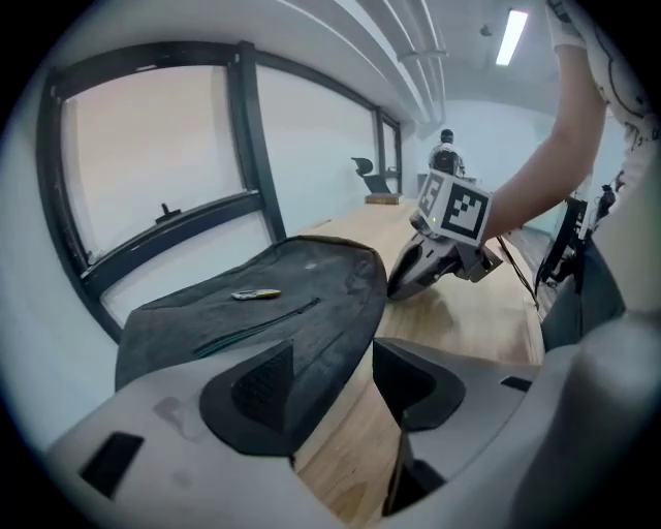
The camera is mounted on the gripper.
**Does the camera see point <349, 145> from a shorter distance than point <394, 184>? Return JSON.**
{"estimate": true}

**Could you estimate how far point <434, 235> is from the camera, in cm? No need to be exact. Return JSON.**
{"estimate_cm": 18}

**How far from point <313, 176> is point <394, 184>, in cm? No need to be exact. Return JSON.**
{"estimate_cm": 192}

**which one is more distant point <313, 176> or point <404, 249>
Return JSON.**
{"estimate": "point <313, 176>"}

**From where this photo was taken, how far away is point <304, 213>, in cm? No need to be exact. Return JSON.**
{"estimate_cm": 100}

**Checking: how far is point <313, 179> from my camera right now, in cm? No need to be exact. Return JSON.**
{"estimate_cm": 100}

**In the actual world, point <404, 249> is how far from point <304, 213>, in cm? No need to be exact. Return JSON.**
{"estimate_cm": 87}

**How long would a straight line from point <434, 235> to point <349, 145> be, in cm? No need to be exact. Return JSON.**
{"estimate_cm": 147}

